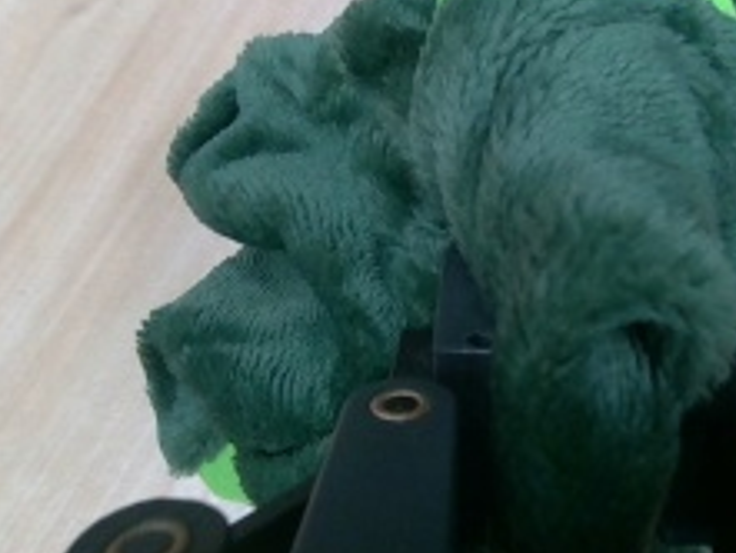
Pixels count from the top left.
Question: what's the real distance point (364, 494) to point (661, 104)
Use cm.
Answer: 5.1

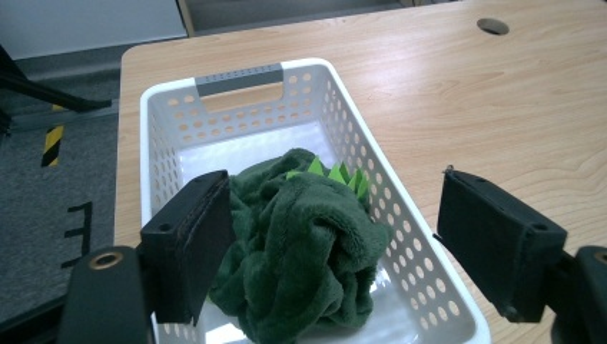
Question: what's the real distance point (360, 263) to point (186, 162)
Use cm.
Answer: 21.2

